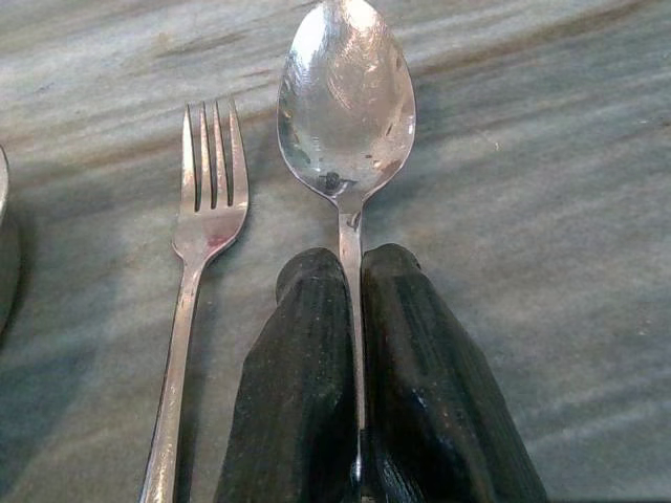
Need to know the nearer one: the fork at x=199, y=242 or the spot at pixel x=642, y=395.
spot at pixel x=642, y=395
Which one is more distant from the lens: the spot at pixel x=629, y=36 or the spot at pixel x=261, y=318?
spot at pixel x=629, y=36
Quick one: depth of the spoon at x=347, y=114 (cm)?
12.2
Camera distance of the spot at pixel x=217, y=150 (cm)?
14.4
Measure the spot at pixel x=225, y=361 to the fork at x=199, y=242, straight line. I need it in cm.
3.7
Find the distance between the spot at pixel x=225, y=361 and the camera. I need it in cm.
10.0
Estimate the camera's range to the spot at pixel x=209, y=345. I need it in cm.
10.3
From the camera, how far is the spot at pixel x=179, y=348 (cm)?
10.2
